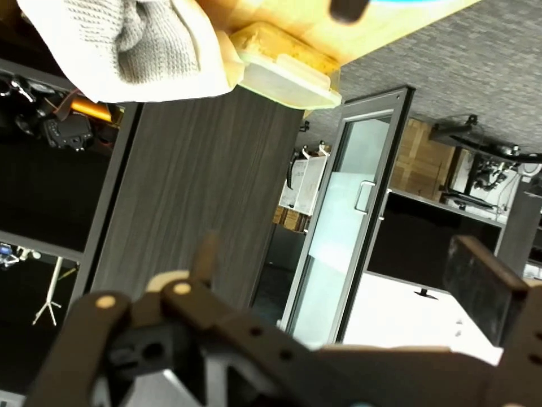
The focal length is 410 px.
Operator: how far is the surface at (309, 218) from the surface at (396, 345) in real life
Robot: 1.54 meters
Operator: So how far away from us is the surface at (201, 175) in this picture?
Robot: 1.00 meters
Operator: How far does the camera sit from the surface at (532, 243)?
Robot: 3.92 meters
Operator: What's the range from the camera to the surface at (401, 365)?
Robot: 0.09 meters
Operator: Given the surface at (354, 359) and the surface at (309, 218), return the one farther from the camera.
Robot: the surface at (309, 218)
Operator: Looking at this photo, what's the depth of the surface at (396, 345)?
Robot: 3.54 meters
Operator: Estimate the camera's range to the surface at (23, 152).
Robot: 1.22 meters
